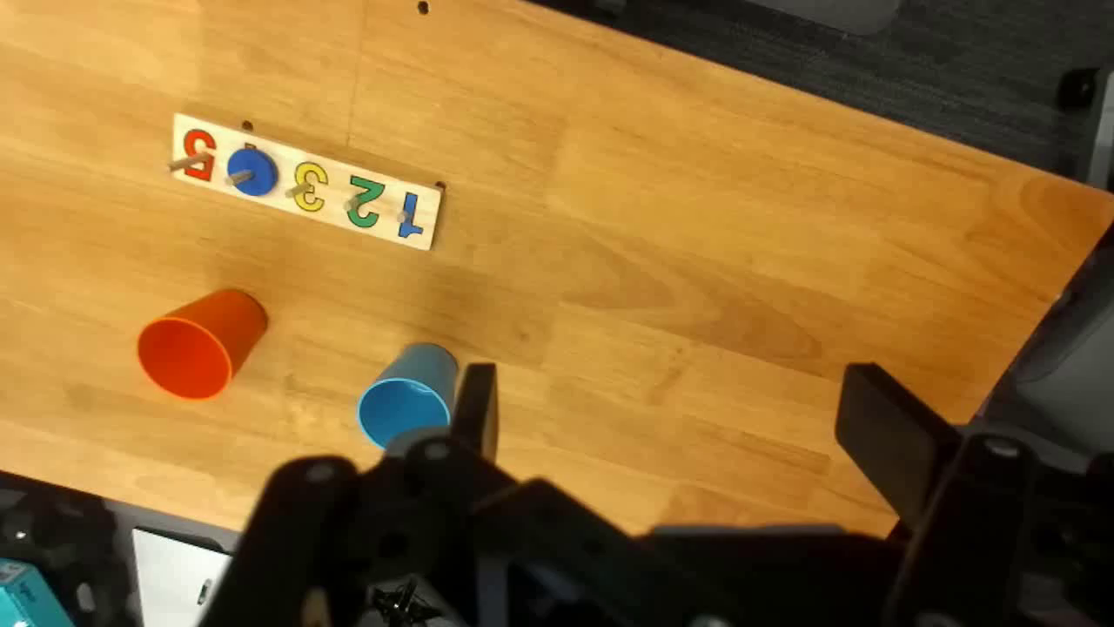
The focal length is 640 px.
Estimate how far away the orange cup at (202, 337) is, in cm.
56.1
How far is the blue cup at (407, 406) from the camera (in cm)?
56.9
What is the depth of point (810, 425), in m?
0.593
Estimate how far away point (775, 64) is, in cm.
114.1
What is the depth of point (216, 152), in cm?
51.8
